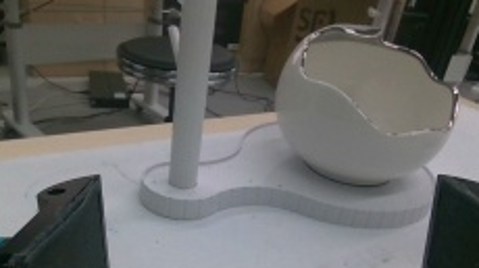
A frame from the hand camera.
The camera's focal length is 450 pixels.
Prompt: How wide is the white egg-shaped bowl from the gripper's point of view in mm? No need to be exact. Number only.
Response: 126

